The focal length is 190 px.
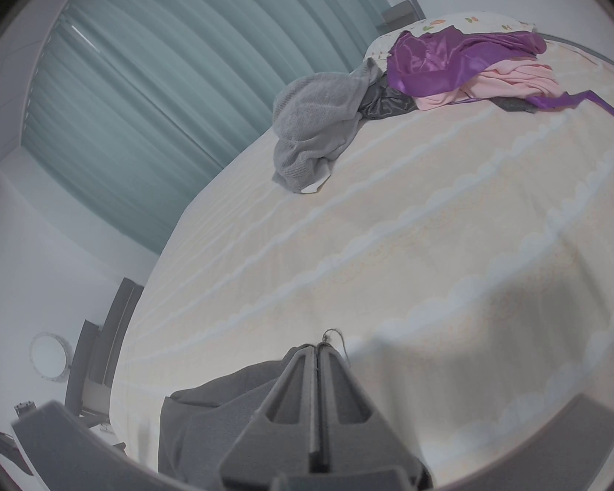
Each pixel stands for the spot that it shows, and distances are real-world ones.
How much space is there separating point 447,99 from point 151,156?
193.9cm

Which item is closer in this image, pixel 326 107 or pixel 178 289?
pixel 326 107

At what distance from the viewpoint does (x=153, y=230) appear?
1833 mm

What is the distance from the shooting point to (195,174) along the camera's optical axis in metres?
1.442

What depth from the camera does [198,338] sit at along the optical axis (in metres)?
0.237

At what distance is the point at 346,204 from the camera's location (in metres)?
0.202

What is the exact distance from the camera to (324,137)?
26.7 centimetres

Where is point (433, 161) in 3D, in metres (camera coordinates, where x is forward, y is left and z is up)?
(0.161, -0.126, 0.086)

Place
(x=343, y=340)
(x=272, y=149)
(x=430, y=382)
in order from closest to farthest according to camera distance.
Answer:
1. (x=430, y=382)
2. (x=343, y=340)
3. (x=272, y=149)

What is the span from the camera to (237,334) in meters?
0.193

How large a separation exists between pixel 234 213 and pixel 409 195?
14.48 inches

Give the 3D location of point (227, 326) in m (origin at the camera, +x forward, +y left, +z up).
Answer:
(0.210, 0.097, -0.098)

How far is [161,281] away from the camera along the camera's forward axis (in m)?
0.584

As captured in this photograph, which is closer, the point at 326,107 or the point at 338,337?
the point at 338,337

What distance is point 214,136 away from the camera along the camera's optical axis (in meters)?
1.244

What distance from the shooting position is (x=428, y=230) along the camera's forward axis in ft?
0.422

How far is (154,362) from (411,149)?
0.585m

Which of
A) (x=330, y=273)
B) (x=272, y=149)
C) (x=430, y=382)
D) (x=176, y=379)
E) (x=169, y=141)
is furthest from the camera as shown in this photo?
(x=169, y=141)

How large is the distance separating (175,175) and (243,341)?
1.792 m

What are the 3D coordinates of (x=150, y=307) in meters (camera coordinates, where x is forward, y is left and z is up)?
(0.528, 0.545, -0.208)

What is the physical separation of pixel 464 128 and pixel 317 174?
196mm

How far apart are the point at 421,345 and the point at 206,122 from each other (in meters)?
1.641

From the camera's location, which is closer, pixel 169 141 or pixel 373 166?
pixel 373 166
